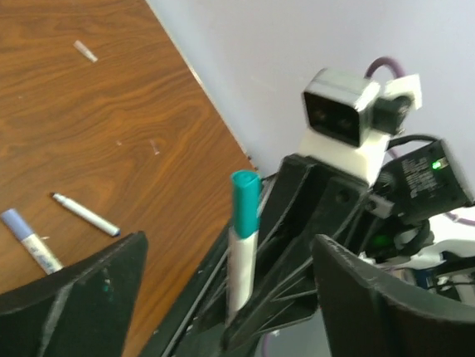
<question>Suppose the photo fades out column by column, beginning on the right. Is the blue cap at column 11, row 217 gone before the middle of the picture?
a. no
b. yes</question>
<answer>a.</answer>
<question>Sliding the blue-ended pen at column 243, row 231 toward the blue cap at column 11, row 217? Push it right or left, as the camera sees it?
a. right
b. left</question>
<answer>b.</answer>
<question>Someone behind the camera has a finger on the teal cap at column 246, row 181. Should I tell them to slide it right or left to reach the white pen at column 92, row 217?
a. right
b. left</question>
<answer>b.</answer>
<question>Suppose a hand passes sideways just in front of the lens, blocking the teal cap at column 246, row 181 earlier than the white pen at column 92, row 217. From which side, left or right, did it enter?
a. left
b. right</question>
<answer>b.</answer>
